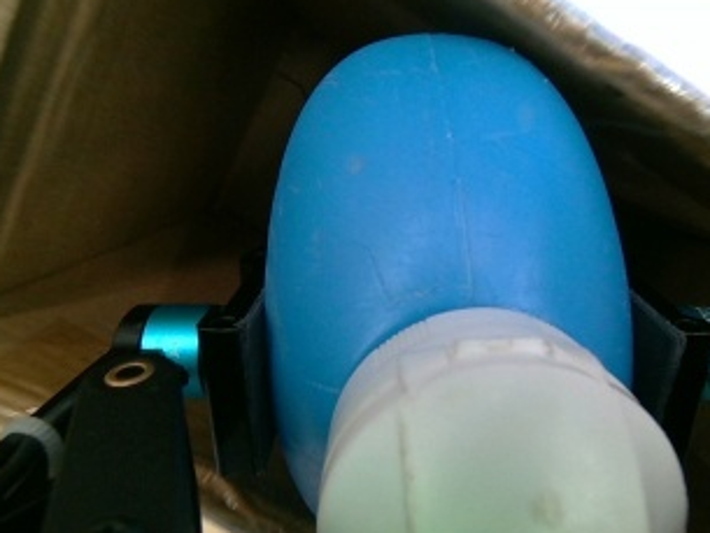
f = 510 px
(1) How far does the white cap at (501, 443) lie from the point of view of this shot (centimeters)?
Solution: 5.2 cm.
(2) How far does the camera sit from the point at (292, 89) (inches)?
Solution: 8.7 in.
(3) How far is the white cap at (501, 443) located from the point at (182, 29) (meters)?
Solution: 0.119 m.
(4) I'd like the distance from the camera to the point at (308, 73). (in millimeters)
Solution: 219 mm.
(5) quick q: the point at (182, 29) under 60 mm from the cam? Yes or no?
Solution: No.
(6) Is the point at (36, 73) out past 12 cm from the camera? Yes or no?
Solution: No.
